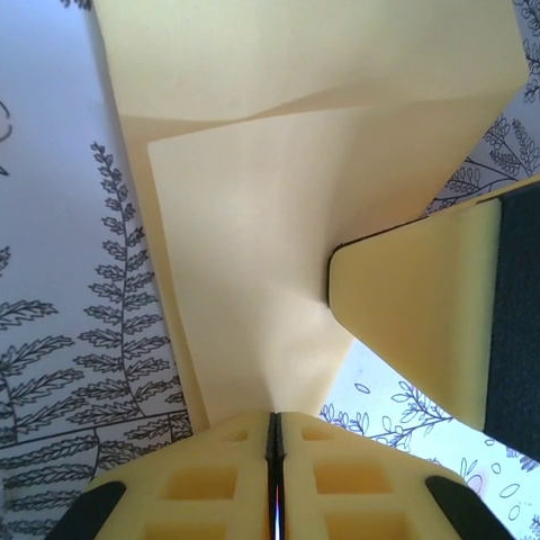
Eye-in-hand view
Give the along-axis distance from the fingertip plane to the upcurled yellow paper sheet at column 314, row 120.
23 millimeters

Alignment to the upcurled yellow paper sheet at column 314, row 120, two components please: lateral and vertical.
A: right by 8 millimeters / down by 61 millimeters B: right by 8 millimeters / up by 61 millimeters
B

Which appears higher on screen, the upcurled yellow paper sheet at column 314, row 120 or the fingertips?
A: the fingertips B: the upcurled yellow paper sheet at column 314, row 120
B

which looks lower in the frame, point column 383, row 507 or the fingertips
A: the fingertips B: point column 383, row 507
B

